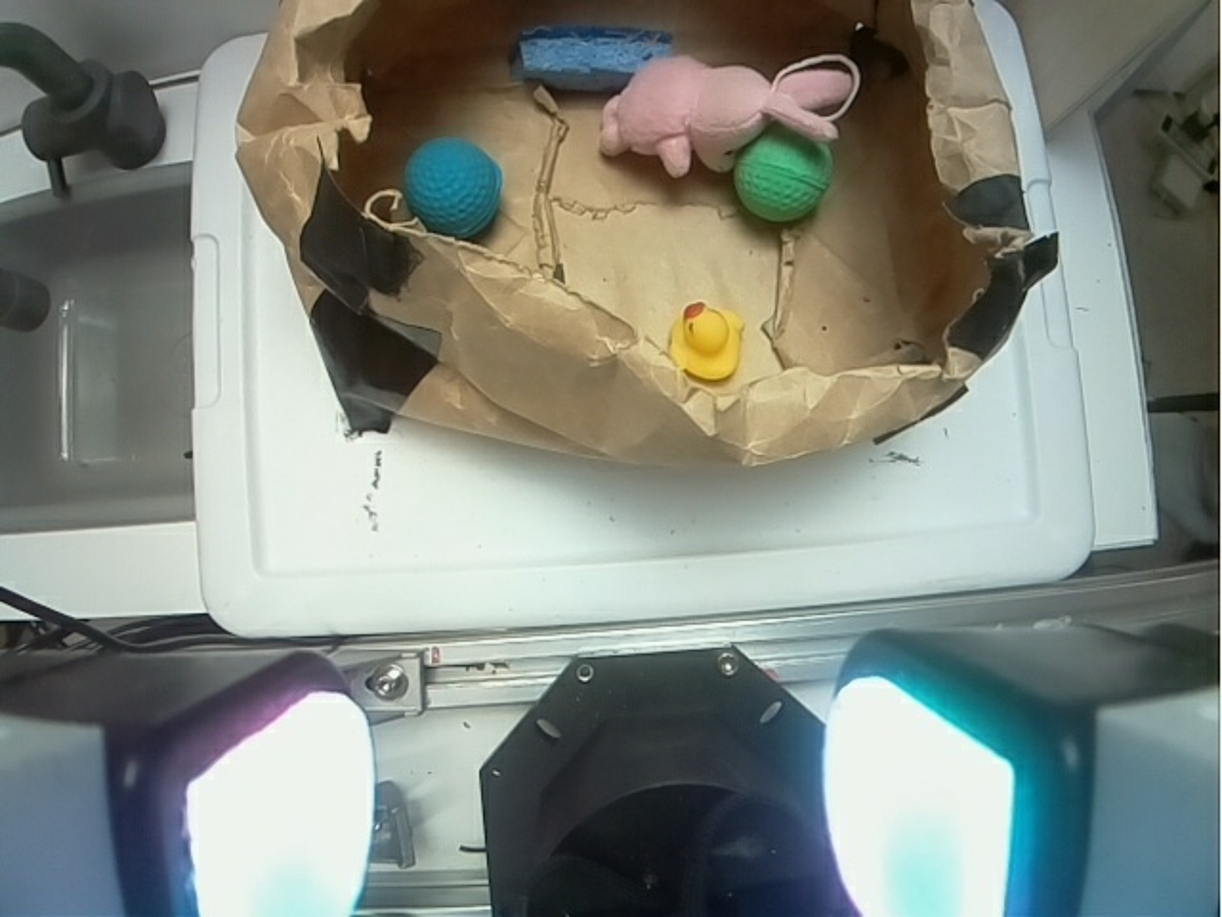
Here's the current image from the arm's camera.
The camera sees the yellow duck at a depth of twenty-seven centimetres.
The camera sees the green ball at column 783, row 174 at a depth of twenty-five centimetres.
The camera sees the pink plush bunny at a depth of twenty-five centimetres.
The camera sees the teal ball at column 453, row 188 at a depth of twenty-five centimetres.
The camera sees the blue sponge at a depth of twenty-seven centimetres.
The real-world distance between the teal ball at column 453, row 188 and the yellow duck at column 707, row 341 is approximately twelve centimetres.
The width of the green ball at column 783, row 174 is four centimetres.
